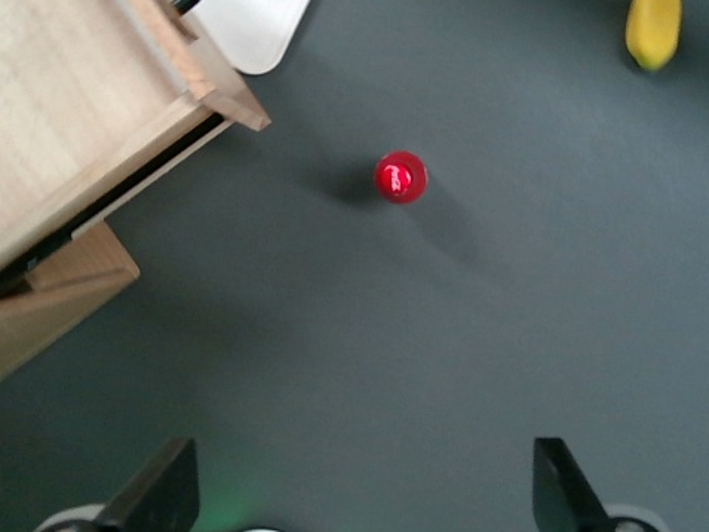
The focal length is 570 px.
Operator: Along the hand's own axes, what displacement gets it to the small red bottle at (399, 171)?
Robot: Right: 1.1 cm / up: 7.9 cm / forward: 34.9 cm.
